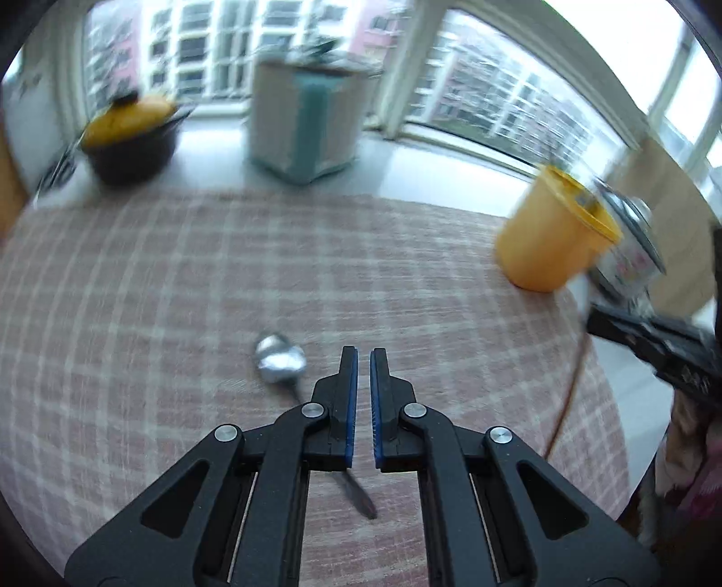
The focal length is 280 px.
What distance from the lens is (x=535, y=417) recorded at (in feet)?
0.727

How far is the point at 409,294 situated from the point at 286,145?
215mm

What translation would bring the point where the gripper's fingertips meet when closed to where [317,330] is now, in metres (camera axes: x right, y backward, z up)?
(-0.036, -0.093, -0.002)

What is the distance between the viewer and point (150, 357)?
0.166m

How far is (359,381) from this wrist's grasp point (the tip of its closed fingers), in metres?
0.089

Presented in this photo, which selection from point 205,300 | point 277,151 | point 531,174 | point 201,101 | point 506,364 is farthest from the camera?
point 531,174

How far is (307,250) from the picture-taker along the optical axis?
0.268m

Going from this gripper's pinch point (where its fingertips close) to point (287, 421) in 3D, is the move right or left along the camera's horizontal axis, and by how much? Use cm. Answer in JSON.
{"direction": "left", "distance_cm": 2.1}

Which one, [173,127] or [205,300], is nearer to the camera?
[205,300]

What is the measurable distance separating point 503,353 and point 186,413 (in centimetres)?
29.4

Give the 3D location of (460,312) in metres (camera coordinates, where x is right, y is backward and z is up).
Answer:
(0.103, -0.276, -0.028)

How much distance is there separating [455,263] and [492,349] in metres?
0.112

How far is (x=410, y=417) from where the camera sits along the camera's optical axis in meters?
0.073

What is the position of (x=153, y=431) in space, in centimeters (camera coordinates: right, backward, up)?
(-15.0, -13.6, -10.5)

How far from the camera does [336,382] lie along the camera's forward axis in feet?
0.306

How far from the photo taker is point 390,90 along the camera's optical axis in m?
0.425

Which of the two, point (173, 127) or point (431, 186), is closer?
point (173, 127)

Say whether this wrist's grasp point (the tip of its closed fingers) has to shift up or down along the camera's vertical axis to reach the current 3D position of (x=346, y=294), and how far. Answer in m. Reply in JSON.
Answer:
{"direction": "up", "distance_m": 0.026}

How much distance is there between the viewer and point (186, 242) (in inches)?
9.21

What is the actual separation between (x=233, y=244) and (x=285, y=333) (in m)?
0.106

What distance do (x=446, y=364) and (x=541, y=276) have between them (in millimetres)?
186

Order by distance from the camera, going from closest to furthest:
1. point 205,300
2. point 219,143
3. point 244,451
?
point 244,451 → point 205,300 → point 219,143

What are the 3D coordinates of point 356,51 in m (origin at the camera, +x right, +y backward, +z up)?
(-0.011, -0.376, 0.426)

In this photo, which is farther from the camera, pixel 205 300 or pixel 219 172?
pixel 219 172

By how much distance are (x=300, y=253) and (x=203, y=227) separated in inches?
4.32

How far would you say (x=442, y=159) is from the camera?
19.61 inches

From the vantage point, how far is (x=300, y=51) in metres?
0.260
